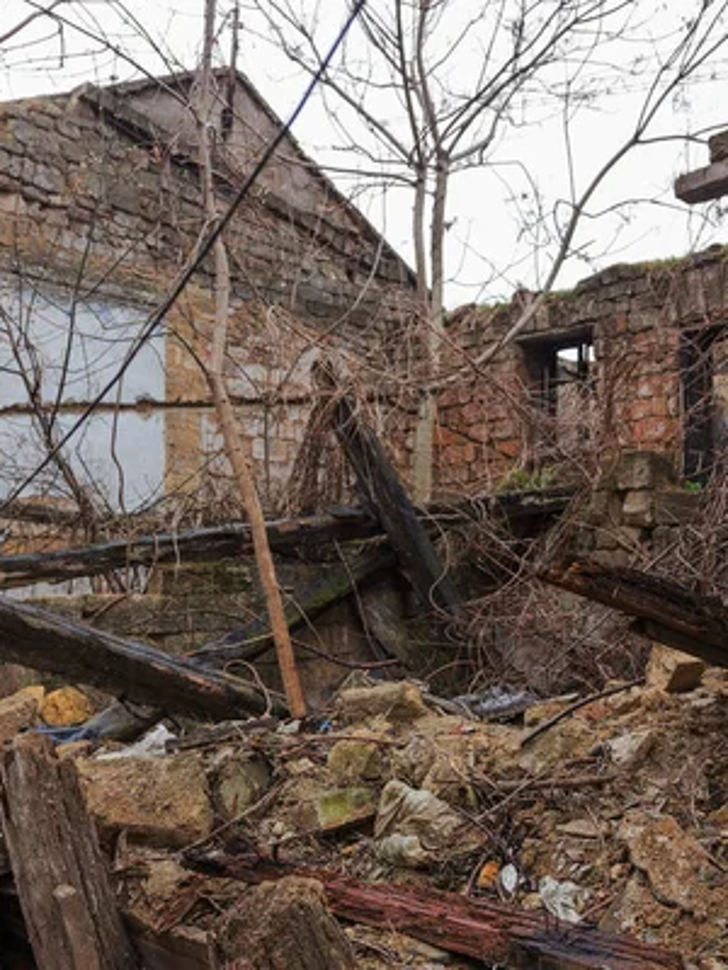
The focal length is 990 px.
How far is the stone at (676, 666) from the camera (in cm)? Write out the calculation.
Edges: (646, 663), (703, 681)
True span ≈ 19.4 cm
Apparent span = √((703 − 646)² + (681 − 663)²) = 60 px
Depth = focal length × true span ÷ apparent span = 990 × 19.4 ÷ 60 = 320.1 cm
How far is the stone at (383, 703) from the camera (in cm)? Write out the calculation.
Edges: (334, 703), (426, 702)
True span ≈ 34.3 cm
Apparent span = √((426 − 334)² + (703 − 702)²) = 92 px
Depth = focal length × true span ÷ apparent span = 990 × 34.3 ÷ 92 = 369.1 cm
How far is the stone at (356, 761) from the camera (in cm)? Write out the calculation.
Edges: (326, 761), (387, 761)
True span ≈ 19.8 cm
Apparent span = 387 − 326 = 61 px
Depth = focal length × true span ÷ apparent span = 990 × 19.8 ÷ 61 = 321.3 cm
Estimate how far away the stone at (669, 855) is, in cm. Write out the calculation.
Edges: (620, 820), (701, 901)
True span ≈ 27.6 cm
Apparent span = √((701 − 620)² + (901 − 820)²) = 115 px
Depth = focal length × true span ÷ apparent span = 990 × 27.6 ÷ 115 = 237.6 cm
